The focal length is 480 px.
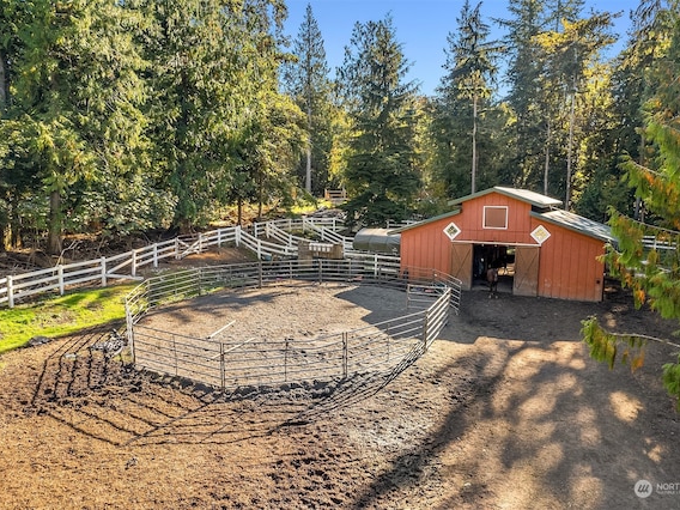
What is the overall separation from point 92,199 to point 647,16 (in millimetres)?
22454

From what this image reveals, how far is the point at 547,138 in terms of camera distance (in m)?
32.8

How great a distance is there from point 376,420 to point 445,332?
5.73 metres

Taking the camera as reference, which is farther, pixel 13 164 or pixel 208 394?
pixel 13 164

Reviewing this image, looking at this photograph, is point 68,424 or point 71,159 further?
point 71,159

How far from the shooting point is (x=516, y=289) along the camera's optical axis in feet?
60.3

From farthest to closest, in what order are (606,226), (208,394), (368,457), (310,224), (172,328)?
(310,224) → (606,226) → (172,328) → (208,394) → (368,457)

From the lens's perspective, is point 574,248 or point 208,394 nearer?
point 208,394

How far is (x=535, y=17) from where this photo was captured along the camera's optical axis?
37.5m

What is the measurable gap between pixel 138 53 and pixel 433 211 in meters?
21.3

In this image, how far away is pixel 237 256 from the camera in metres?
23.9

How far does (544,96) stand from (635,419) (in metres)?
31.2

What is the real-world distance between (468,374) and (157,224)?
16952mm

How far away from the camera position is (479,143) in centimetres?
3359

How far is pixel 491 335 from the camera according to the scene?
1367 centimetres

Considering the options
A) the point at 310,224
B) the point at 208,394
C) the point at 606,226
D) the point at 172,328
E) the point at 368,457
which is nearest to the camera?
the point at 368,457

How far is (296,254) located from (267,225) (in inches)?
160

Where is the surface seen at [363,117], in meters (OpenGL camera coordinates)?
(1.52, 8.89, -30.86)

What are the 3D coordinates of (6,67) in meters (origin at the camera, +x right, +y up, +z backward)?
(-13.00, 7.31, -18.55)

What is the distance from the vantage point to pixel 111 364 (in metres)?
10.8

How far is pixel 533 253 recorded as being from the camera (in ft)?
58.8

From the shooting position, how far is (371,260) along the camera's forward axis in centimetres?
2202

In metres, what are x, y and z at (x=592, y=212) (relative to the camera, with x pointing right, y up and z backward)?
(15.30, 2.58, -28.86)
